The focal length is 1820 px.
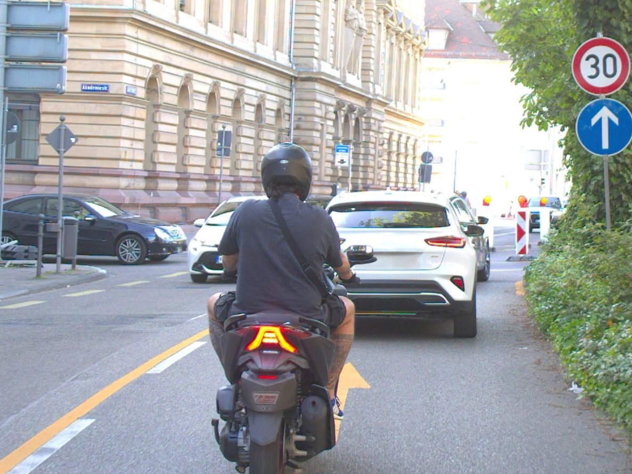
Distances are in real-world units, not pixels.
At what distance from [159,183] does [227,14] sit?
32.7 feet

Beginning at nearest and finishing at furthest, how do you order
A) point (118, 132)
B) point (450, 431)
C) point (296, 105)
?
point (450, 431)
point (118, 132)
point (296, 105)

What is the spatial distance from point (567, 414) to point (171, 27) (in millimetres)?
36526

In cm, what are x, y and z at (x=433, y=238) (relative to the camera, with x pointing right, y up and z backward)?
(114, -2, -1764)

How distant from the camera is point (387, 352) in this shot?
16.8 m

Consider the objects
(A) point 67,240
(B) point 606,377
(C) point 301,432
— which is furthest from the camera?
(A) point 67,240

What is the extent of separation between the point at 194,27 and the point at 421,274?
3298 cm

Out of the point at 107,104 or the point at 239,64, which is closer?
the point at 107,104

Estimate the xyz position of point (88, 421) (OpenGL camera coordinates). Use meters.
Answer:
(-1.47, -1.18, -11.79)

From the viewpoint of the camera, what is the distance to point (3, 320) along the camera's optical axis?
849 inches

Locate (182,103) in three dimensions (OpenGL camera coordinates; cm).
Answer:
(-364, 363, -4982)

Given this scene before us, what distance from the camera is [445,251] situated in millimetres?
17614

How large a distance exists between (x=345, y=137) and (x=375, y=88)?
263 inches

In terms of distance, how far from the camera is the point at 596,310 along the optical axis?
15.7m

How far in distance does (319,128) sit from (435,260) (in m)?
50.1

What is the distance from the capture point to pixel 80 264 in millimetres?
34661

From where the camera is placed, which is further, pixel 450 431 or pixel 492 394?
pixel 492 394

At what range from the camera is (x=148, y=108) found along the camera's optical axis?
4658 cm

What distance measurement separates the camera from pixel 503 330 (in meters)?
19.6

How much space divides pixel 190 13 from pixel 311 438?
43.0 m

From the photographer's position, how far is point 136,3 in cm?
4595

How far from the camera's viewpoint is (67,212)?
122 ft

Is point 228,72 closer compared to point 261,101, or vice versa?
point 228,72
